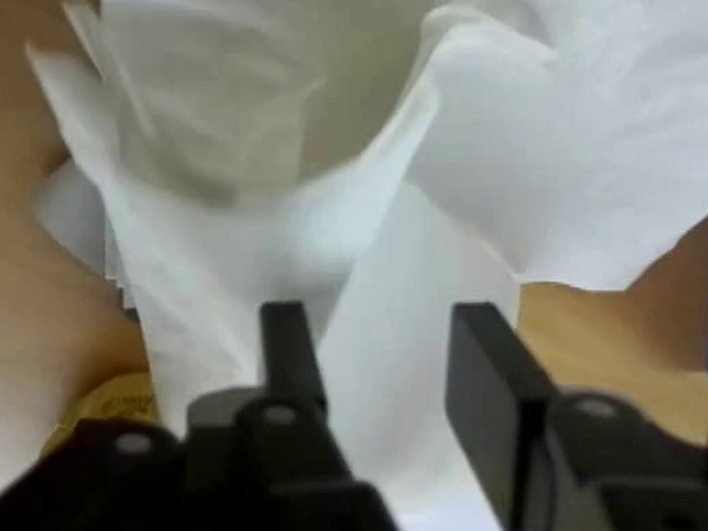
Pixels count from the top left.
the spot at pixel (583, 131) z distance from camera - 24.4 centimeters
the spot at pixel (120, 380) distance from viewpoint - 36.5 centimeters
the spot at pixel (81, 368) z distance from camera - 37.3 centimeters
